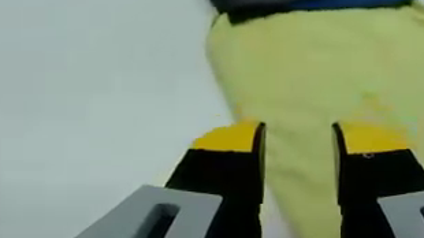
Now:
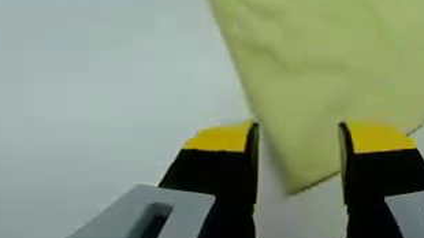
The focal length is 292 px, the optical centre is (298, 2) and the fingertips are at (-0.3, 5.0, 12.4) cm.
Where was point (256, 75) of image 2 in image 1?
[282, 188]
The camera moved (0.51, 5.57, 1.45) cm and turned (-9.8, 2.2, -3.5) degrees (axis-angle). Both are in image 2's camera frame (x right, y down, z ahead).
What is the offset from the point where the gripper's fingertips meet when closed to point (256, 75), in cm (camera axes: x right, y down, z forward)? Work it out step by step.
Match in image 1: (282, 188)
Lens distortion: too large to triangulate
Depth by eye: about 16.7 cm
Right of the camera: about -2.5 cm
Down from the camera: about 4.3 cm
Offset = (right, down, depth) - fingertips = (-2.5, 4.3, 16.7) - (-0.3, 5.0, 12.4) = (-2.2, -0.7, 4.3) cm
If I closed now, would that point be between the fingertips? no
